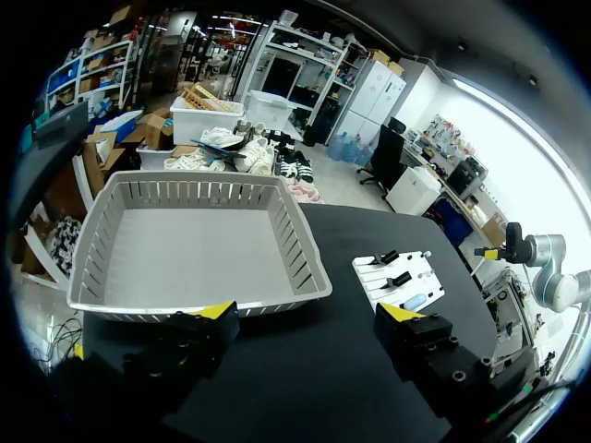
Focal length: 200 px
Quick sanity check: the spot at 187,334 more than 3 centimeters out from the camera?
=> yes
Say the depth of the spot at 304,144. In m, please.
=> 2.953 meters
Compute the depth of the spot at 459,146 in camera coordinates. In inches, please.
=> 93.8 inches
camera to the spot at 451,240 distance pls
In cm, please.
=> 240.6 centimeters
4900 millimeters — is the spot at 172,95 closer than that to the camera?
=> yes
